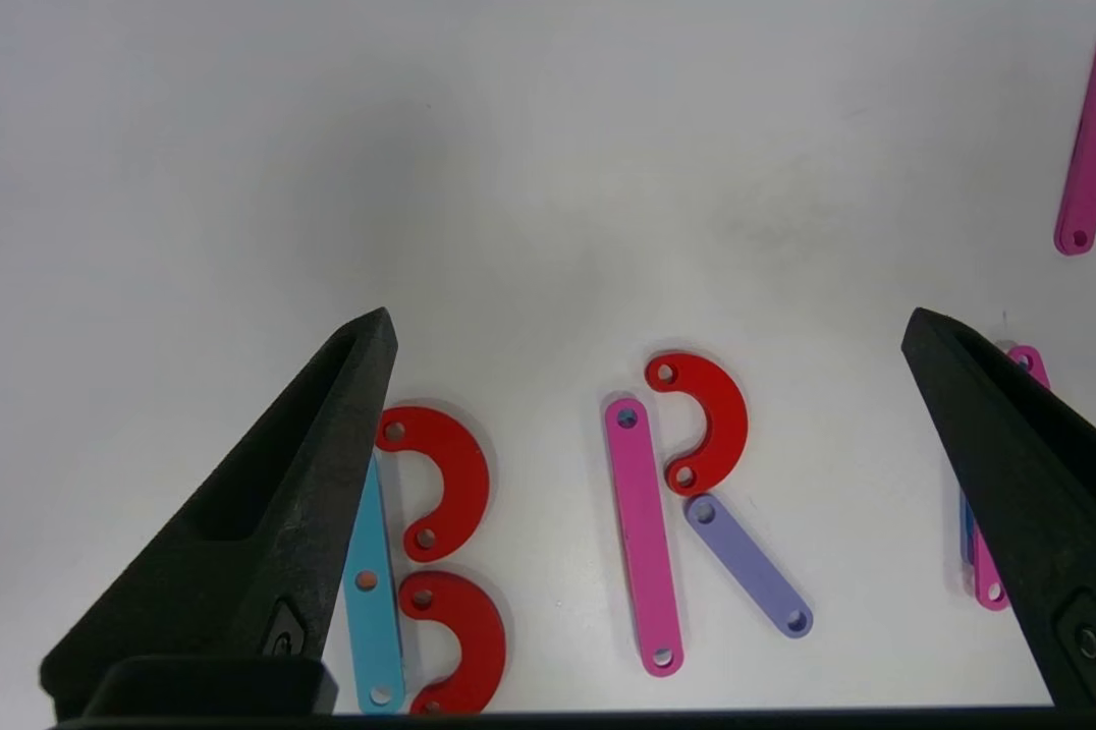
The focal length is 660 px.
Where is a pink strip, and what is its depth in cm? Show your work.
Position in the image: (635, 471)
Edges: (624, 398), (665, 675)
Apparent size = sqrt((665 - 624)**2 + (675 - 398)**2) = 280 px
True size ~ 13.2 cm
Depth = focal length * true size / apparent size = 660 * 13.2 / 280 = 31.1 cm
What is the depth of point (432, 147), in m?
0.312
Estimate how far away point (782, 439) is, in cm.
32.8
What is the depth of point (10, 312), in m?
0.285
